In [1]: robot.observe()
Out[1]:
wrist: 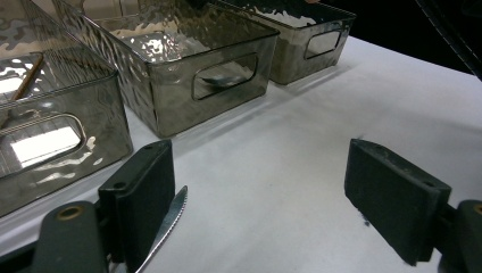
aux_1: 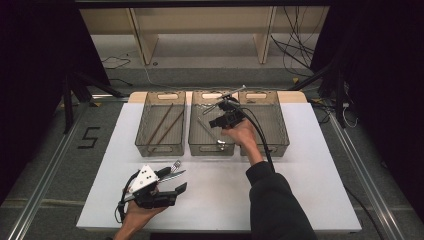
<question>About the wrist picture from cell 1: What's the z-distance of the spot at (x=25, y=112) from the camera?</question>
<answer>~13.6 centimetres</answer>
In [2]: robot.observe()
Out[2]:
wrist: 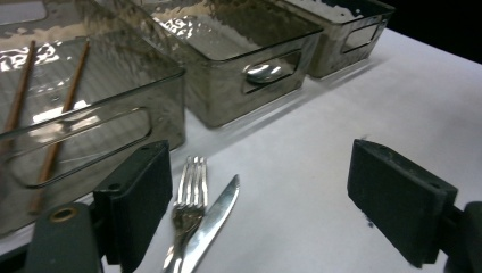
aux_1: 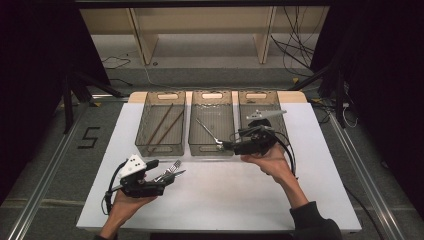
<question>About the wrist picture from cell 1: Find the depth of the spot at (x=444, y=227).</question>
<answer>~6.3 centimetres</answer>
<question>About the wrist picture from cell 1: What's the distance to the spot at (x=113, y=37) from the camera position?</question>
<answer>~21.3 centimetres</answer>
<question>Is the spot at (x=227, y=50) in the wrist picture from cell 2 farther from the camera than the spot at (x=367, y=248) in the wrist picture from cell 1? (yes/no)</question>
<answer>yes</answer>
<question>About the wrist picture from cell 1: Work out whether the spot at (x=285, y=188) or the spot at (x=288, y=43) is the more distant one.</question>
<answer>the spot at (x=288, y=43)</answer>
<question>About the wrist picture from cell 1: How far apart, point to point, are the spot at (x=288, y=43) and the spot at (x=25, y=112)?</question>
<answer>~25.5 centimetres</answer>
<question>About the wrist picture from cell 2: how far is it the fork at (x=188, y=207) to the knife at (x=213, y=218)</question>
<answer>~2.1 centimetres</answer>
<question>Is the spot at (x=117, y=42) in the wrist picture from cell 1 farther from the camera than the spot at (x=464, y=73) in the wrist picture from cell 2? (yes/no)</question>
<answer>no</answer>
